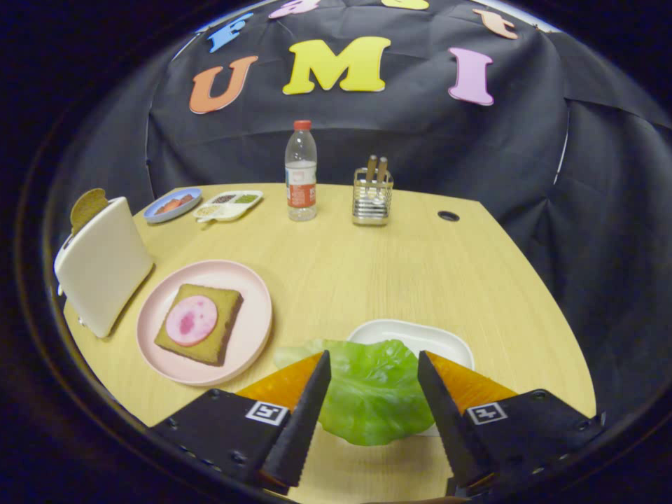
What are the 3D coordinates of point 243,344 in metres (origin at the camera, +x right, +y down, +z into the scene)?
(-0.108, 0.113, 0.213)

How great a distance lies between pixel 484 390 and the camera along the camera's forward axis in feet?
0.23

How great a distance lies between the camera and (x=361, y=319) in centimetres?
25.8

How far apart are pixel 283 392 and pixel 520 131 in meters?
0.96

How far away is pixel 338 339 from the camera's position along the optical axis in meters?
0.24

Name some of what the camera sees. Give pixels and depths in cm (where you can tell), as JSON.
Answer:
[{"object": "round pink plate", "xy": [250, 337], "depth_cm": 22.2}, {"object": "white oval tray", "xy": [418, 337], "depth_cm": 22.3}, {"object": "white slab-sided toaster", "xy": [99, 262]}, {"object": "bright green lettuce leaf", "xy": [373, 395]}, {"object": "brown slice", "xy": [88, 206]}]

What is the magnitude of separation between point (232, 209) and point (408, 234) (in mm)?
404

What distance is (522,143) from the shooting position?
1.642 ft

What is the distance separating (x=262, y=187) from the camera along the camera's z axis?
0.67m

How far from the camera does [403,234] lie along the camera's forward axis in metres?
0.42

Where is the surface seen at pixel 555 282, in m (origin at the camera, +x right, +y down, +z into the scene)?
(0.750, 0.122, 0.494)

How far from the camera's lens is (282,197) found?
0.59 metres

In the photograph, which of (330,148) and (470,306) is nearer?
(470,306)

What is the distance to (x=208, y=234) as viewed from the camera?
0.44 m

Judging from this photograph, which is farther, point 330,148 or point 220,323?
point 330,148

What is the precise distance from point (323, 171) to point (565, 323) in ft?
2.72

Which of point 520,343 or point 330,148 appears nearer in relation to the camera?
point 520,343

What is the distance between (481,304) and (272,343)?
0.918ft
